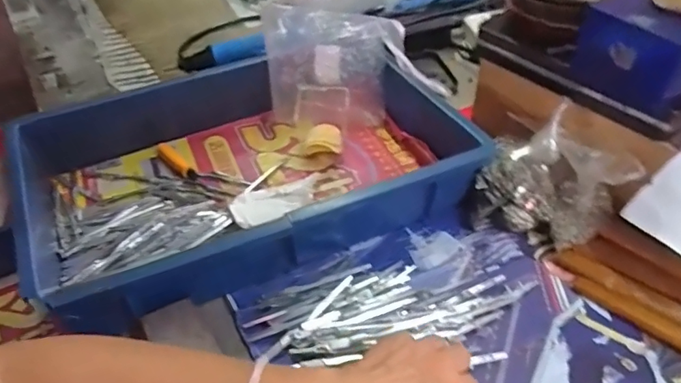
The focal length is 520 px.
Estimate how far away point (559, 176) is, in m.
0.444
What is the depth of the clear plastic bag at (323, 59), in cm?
61.7
